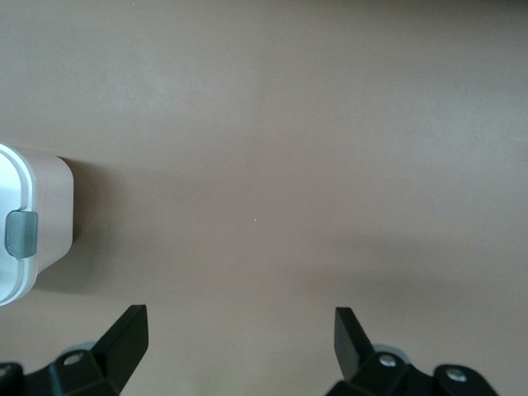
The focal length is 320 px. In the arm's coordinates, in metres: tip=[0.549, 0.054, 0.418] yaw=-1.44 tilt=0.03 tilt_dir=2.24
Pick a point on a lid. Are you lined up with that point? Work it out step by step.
Lid: pixel (19, 218)
Going straight down, the gripper lands at: (264, 202)
Offset right in the image ≈ -0.326 m
Offset up in the image ≈ 0.003 m
Image right, in the arm's axes = (cos(yaw), sin(yaw)) = (cos(-1.44), sin(-1.44)) = (0.130, -0.991)
Image up, in the arm's axes = (-sin(yaw), cos(yaw)) = (0.991, 0.130)
Move = offset right * image right + offset up * image up = -0.326 * (0.130, -0.991) + 0.003 * (0.991, 0.130) = (-0.039, 0.323) m
New position = tip + move = (0.549, 0.054) + (-0.039, 0.323) = (0.510, 0.377) m
Length of the move = sqrt((-0.039)^2 + 0.323^2) = 0.325 m
Lined up (within 0.02 m)? 0.325 >= 0.02, so no
